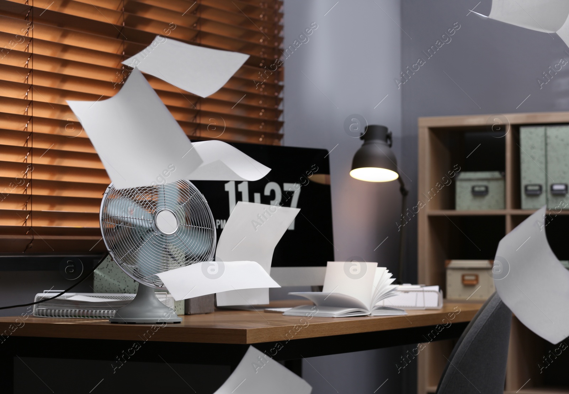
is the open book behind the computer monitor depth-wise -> no
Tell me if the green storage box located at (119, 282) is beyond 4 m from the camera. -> no
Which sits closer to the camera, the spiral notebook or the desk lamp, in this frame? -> The spiral notebook is closer.
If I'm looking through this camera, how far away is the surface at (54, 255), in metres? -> Roughly 2.54 m.
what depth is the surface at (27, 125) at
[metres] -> 2.56 m.
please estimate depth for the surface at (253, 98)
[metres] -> It's roughly 3.22 m from the lens.
